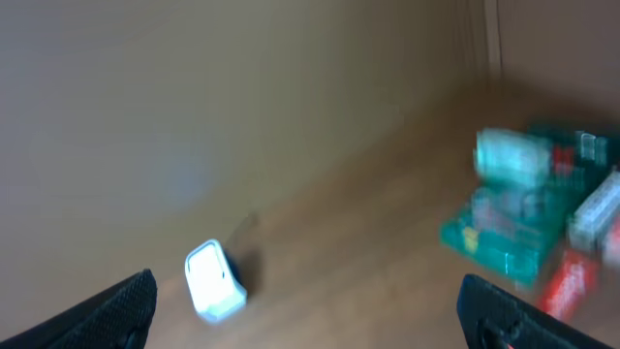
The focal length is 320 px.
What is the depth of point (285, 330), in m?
0.549
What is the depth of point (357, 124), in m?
0.720
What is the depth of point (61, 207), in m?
0.599
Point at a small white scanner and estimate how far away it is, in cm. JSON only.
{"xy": [218, 292], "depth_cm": 59.7}
